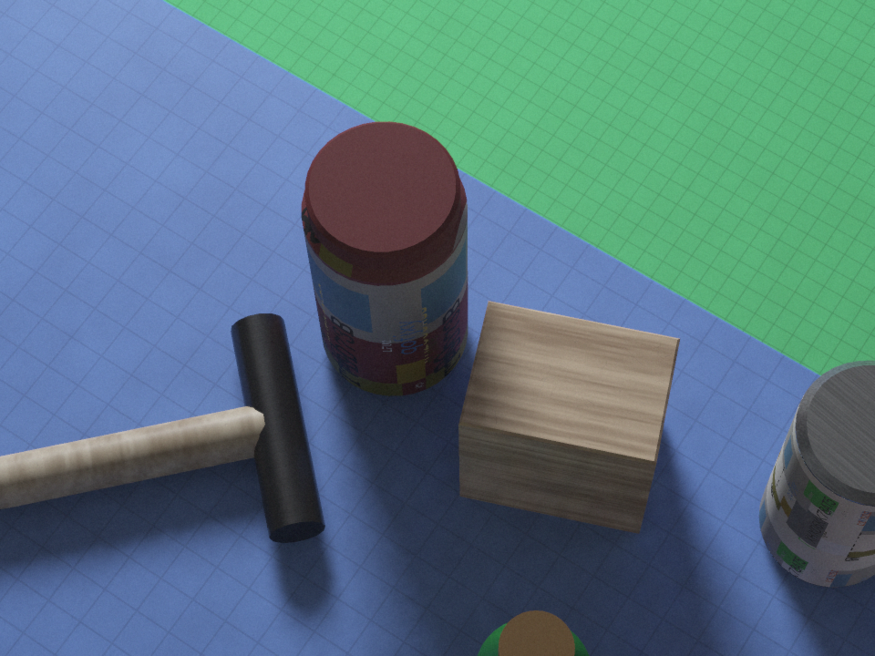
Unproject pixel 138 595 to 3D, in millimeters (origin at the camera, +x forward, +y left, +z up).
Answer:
(904, 141, -126)

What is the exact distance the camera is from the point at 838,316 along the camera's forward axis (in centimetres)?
185.4

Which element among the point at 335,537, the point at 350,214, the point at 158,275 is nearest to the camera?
the point at 350,214

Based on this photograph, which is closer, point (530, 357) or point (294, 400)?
point (530, 357)

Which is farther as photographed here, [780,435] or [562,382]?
[780,435]

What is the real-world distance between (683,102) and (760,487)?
108.6 centimetres

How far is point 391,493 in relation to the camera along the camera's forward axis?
923mm

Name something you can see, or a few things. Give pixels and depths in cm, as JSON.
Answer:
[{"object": "jar", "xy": [388, 256], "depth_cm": 80.9}]

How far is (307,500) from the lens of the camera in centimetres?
89.7

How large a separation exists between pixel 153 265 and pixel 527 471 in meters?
0.236

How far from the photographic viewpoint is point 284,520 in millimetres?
891

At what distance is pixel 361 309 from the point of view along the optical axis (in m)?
0.852

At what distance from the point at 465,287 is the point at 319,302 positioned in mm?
68

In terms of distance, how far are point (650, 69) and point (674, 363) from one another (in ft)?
3.835

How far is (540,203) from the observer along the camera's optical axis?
1911 millimetres

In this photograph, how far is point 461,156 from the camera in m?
1.936

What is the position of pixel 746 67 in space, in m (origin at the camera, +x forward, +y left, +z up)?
(1.974, -0.318, 0.269)

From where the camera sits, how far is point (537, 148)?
193.8 centimetres
